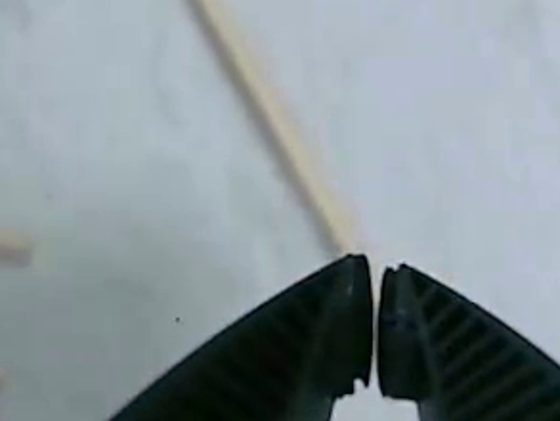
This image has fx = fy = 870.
is the point at (142,29) more distant from the lens than the point at (366,318)
(yes/no)
yes
How far away from the viewer does the point at (2,94) sit? Answer in centimetres.
22.2
Estimate, in the real 3D scene, the distance from the point at (2,94) to the point at (362,43). Answer in centimetres.
8.8
Tell me the distance between the point at (366,318) and the point at (117,140). Answer in centimetres.
10.5
How far away from the viewer does the point at (260,148) sit? Answer in centimetres.
21.2
Is the point at (117,140) at less than 50 centimetres from the camera? (yes/no)
yes
